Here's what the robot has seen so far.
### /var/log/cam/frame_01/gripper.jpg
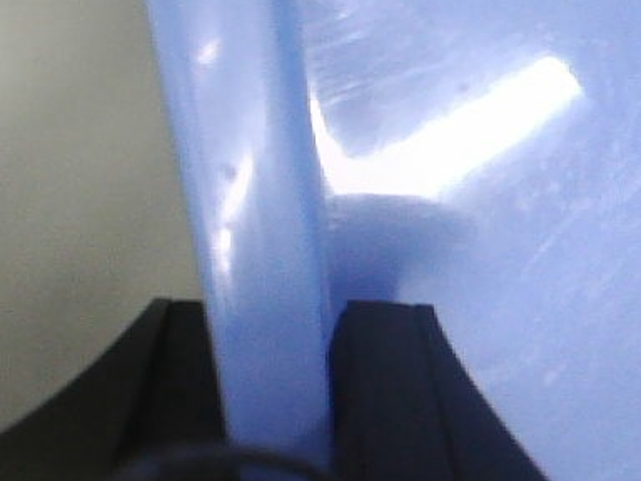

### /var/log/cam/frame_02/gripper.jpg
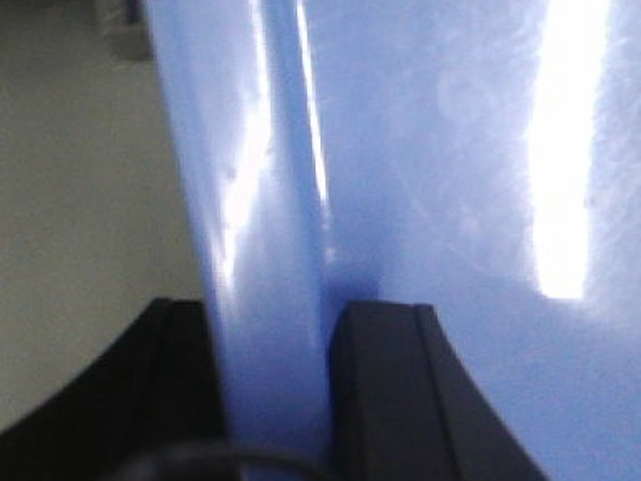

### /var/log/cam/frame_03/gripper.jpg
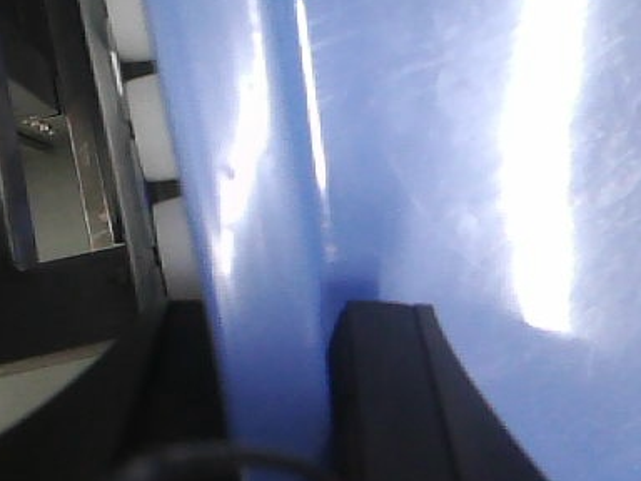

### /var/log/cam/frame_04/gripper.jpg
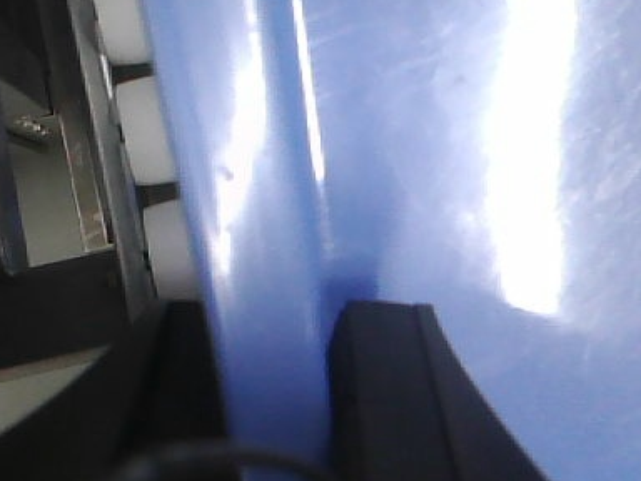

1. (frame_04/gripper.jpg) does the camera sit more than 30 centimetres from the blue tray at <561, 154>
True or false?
false
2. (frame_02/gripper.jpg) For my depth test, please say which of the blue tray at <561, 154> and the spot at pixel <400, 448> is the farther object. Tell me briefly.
Looks like the blue tray at <561, 154>.
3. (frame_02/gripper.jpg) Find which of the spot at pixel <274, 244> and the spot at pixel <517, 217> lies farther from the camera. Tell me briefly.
the spot at pixel <517, 217>
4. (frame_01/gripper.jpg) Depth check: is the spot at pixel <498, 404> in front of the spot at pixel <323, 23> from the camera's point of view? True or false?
false
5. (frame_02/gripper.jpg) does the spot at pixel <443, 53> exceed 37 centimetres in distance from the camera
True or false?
false
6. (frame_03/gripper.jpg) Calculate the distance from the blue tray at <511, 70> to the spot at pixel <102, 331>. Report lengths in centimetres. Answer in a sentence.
I'd say 16 centimetres.
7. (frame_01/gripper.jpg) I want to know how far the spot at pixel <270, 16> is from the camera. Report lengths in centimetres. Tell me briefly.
Depth: 8 centimetres.
